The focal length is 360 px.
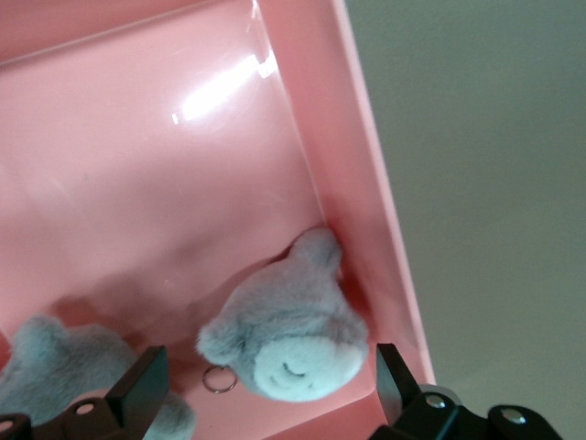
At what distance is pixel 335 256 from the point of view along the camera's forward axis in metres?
0.232

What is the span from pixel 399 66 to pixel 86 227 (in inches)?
8.51

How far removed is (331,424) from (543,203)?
0.234 metres

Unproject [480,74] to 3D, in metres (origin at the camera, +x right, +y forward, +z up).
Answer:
(0.121, 0.229, 0.096)

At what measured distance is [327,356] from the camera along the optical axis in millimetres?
186

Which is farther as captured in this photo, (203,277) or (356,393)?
(356,393)

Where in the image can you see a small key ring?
[217, 379]

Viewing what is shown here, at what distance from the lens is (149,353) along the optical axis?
139 mm

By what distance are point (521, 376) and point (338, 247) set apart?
0.220 meters

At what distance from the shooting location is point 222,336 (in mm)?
186

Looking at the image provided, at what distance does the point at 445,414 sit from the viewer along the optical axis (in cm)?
9.8

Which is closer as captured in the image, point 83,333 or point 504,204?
point 83,333

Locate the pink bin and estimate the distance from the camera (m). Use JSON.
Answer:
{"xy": [367, 182], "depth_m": 0.168}

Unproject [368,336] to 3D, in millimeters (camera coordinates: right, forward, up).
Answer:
(52, 253, -82)

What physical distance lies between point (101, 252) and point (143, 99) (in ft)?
0.318

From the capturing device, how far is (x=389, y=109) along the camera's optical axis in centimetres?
22.5

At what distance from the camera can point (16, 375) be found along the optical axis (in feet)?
0.596

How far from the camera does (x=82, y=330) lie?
0.210 m

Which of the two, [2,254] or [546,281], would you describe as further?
[546,281]
